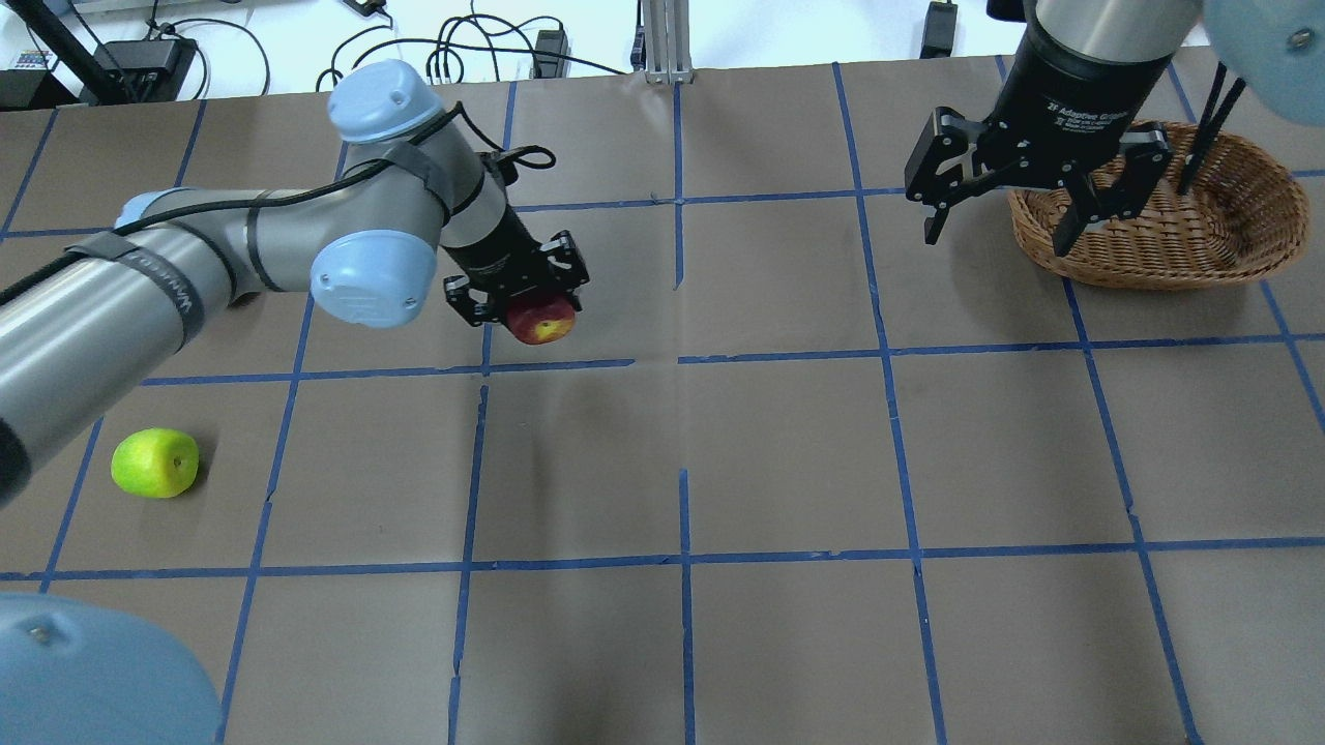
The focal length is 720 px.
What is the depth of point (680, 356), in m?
0.885
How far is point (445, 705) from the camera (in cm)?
73.9
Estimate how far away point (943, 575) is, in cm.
76.5
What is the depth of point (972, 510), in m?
0.794
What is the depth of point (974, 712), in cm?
71.2
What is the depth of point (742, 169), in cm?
99.8
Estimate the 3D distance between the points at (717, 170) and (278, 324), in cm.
61.7
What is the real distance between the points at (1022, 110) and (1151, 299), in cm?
60.4
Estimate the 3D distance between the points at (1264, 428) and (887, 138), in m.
0.565
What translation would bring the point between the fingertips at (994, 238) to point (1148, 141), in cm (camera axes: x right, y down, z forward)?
5.1, -4.2, -9.5
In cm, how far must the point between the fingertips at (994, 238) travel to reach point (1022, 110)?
13.4
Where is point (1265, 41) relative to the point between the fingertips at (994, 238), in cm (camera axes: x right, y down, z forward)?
-4.6, -1.0, -29.7
